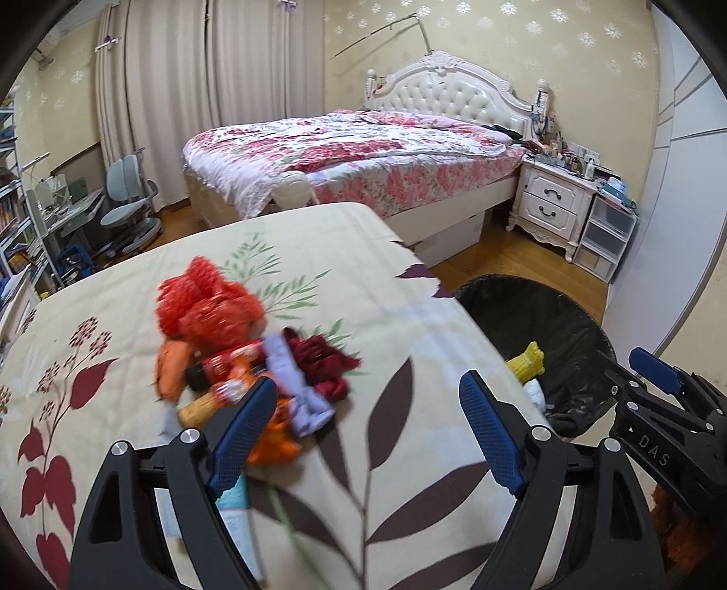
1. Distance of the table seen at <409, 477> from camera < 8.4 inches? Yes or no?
yes
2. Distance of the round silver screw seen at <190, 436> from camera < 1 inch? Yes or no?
no
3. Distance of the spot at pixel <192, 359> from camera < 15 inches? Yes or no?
yes
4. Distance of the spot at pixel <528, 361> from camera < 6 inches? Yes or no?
no
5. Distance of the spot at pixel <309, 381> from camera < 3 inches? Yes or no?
no
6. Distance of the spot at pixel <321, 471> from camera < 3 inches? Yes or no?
no
